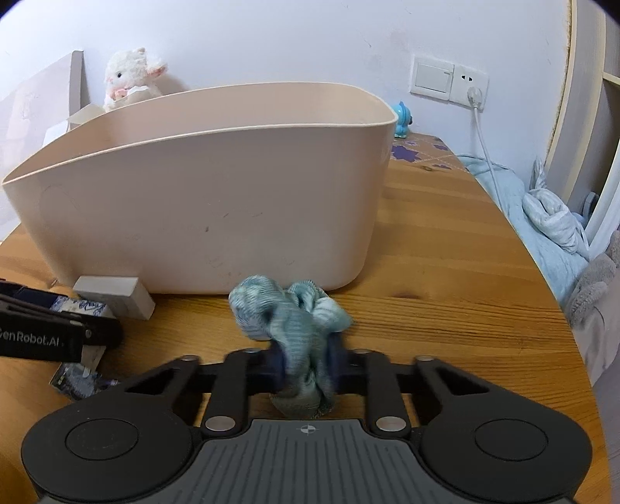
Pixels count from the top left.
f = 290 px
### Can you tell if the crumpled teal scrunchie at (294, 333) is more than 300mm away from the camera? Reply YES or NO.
NO

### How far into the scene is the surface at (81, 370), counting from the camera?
12.2cm

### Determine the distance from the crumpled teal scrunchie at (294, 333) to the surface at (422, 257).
15.9cm

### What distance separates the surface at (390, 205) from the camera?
29.8cm

